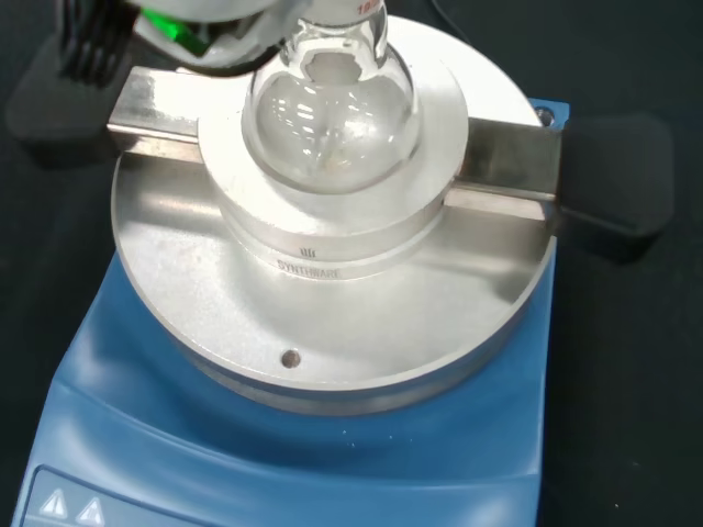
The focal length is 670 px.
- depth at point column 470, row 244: 0.221 m
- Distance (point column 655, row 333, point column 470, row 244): 0.122 m
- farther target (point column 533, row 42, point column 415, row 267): Point column 533, row 42
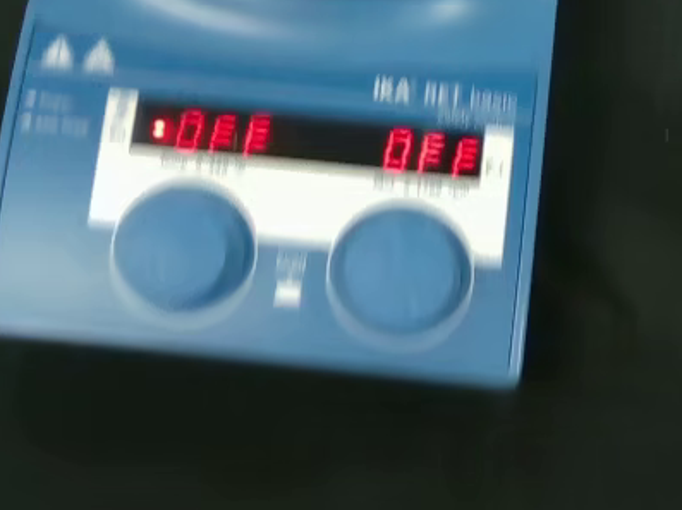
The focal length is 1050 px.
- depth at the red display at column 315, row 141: 0.304 m
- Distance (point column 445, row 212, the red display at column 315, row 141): 0.044 m
